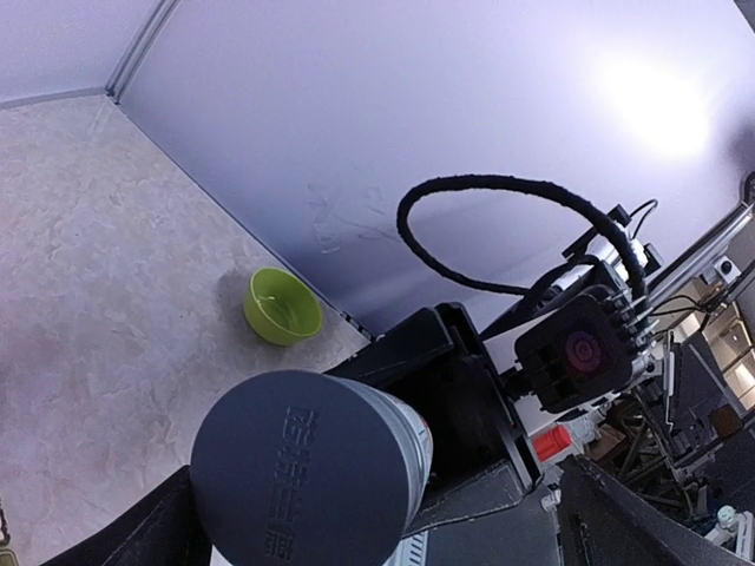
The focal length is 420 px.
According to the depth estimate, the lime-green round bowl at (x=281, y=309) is 0.573 meters from the camera.
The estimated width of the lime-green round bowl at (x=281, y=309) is 0.108 meters.
